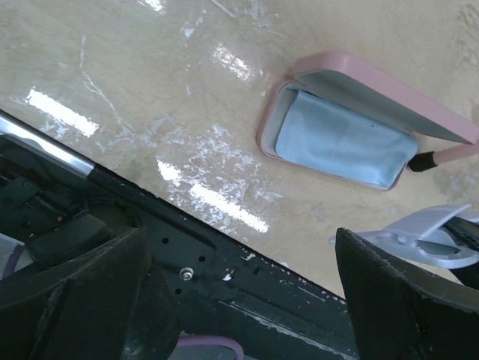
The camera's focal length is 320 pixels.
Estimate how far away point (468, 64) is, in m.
0.338
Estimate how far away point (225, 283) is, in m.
0.333
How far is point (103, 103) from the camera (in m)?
0.251
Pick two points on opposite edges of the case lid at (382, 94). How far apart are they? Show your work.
Physical size ≈ 16.0 cm
Edges: (298, 60), (478, 134)
Apparent size = √((478 - 298)² + (134 - 60)²) = 195 px
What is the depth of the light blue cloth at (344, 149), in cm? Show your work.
Physical size ≈ 6.2 cm
Edges: (335, 174), (359, 113)
Apparent size = √((359 - 335)² + (174 - 113)²) = 66 px
Depth = focal length · physical size / apparent size = 320 · 6.2 / 66 = 30.1 cm
